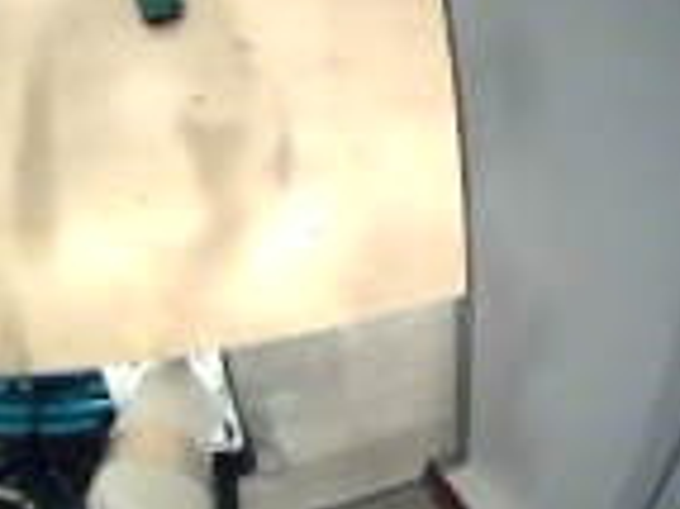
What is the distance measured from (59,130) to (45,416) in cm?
35.7

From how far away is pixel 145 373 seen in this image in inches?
13.58

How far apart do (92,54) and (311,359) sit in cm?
115.3

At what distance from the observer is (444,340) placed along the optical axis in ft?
4.507

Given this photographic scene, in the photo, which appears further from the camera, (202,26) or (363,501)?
(363,501)

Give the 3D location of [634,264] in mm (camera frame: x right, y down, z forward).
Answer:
(444, 25, 442)

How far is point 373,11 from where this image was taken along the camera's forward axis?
0.310 m

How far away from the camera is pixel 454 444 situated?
5.050 ft

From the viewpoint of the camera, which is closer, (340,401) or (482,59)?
(482,59)

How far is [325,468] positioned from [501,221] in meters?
1.279

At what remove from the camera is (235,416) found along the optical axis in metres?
0.431

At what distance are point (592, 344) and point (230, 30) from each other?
28.13 inches

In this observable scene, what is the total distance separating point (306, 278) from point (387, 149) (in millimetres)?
153

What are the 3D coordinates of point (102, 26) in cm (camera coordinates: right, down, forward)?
(-21.8, -20.2, 24.4)

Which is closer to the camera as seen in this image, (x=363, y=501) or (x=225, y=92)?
(x=225, y=92)

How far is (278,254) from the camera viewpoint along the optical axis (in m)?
0.340

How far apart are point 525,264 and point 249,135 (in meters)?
0.610

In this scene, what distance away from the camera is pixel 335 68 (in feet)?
1.033

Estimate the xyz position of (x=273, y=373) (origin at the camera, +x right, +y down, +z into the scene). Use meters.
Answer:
(-0.234, 0.423, 1.229)

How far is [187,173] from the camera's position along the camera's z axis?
0.300 m

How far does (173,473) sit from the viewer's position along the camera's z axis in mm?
226

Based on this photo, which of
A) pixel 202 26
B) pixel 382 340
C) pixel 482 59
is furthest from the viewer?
pixel 382 340

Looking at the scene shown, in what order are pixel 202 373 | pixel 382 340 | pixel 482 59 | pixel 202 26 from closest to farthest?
pixel 202 26 < pixel 202 373 < pixel 482 59 < pixel 382 340
